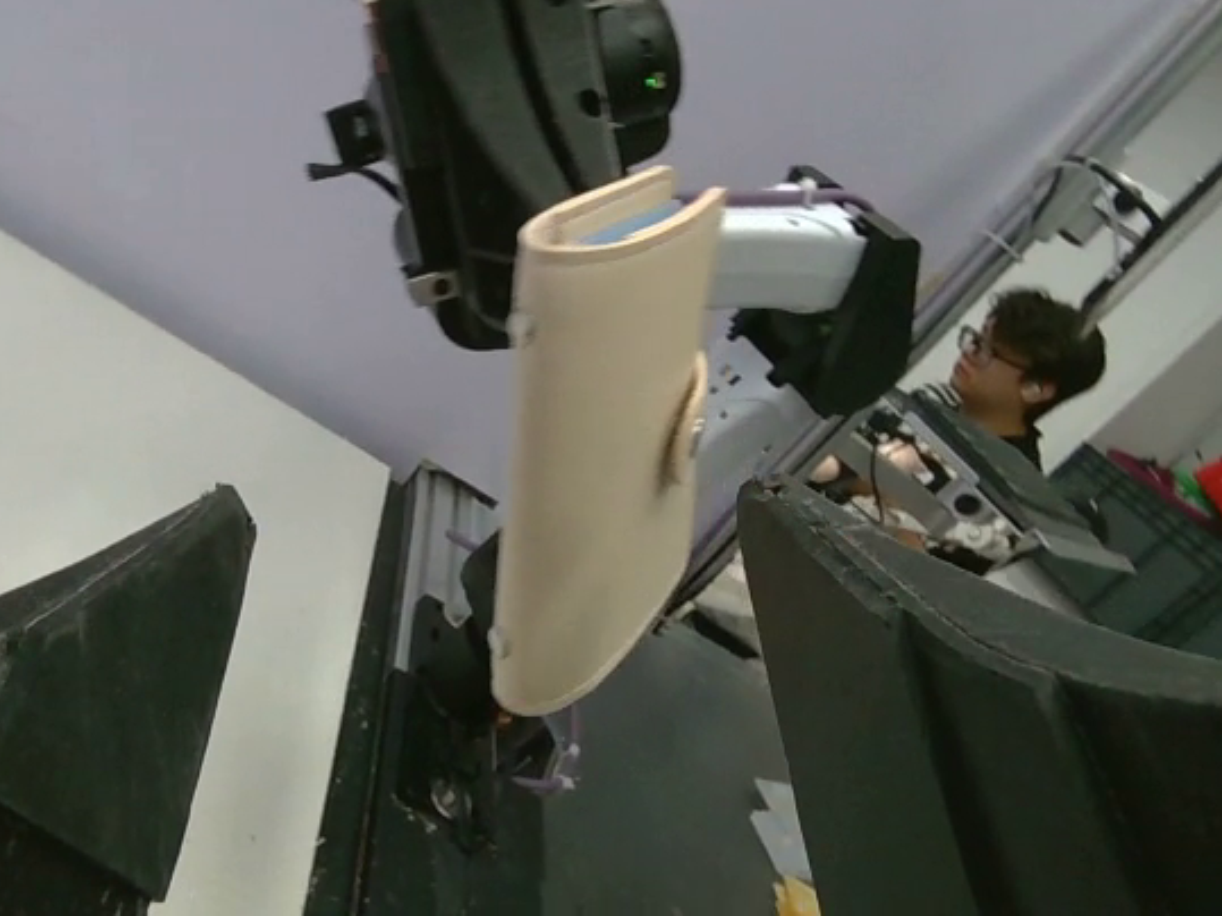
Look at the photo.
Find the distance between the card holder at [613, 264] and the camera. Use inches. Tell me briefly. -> The card holder at [613, 264] lies at roughly 5.9in from the camera.
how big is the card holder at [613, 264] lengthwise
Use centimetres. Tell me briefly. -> The estimate for the length of the card holder at [613, 264] is 11.1cm.
